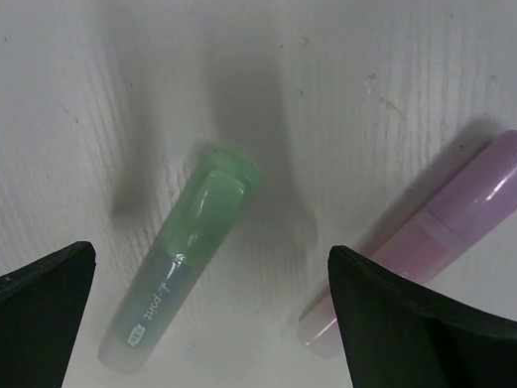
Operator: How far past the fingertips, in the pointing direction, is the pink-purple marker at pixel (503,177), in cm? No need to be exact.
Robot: ~1 centimeter.
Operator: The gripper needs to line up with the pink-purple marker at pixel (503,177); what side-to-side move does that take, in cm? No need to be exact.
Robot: Right 10 centimeters.
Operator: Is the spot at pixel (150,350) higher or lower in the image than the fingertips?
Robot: In the image, the spot at pixel (150,350) appears lower than the fingertips.
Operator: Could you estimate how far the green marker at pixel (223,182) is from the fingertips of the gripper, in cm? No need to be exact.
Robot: ~3 centimeters.
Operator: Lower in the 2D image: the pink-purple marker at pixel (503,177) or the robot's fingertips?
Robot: In the 2D image, the robot's fingertips appear lower than the pink-purple marker at pixel (503,177).
